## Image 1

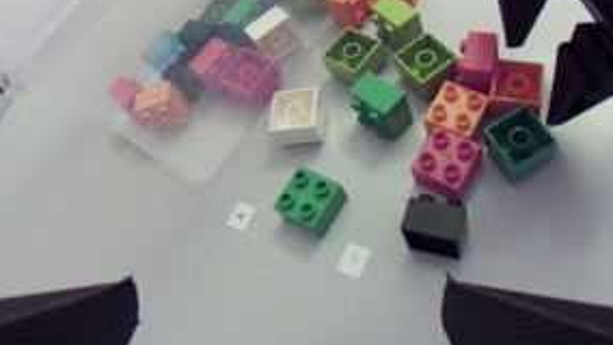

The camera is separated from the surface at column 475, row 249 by 26.1 centimetres.
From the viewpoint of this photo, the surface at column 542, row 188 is 26.2 centimetres away.
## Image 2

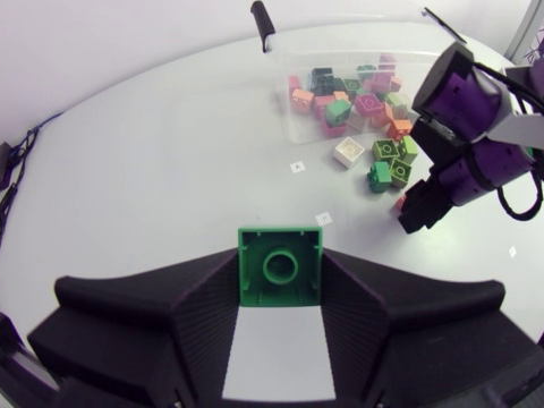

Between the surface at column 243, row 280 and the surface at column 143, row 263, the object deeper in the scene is the surface at column 143, row 263.
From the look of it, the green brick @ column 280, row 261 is 10.4 centimetres from the camera.
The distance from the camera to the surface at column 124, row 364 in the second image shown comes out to 3.2 centimetres.
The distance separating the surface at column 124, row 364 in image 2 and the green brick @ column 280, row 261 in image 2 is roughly 7.8 centimetres.
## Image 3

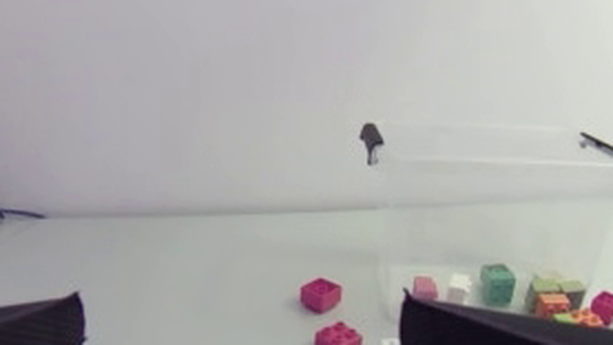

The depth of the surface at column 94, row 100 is 72.9 centimetres.
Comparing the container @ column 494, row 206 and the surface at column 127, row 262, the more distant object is the surface at column 127, row 262.
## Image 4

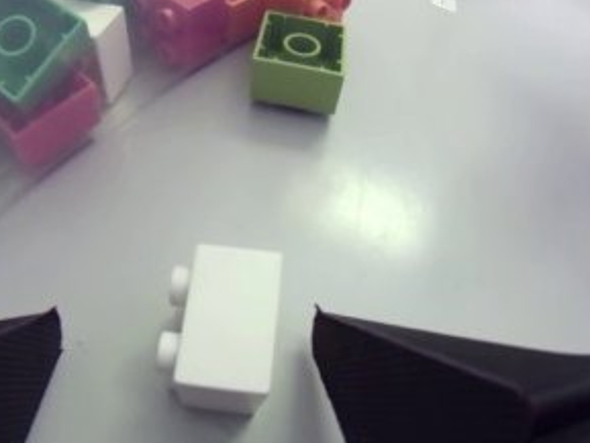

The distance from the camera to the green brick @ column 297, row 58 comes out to 15.5 centimetres.
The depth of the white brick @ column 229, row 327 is 8.7 centimetres.
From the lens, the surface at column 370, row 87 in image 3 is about 79.0 centimetres away.
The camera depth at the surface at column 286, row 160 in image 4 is 15.6 centimetres.
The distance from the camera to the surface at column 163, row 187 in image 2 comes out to 35.9 centimetres.
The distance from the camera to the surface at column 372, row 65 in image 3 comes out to 78.0 centimetres.
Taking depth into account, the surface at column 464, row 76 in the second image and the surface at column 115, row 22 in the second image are 58.6 centimetres apart.
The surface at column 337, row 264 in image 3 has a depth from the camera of 63.4 centimetres.
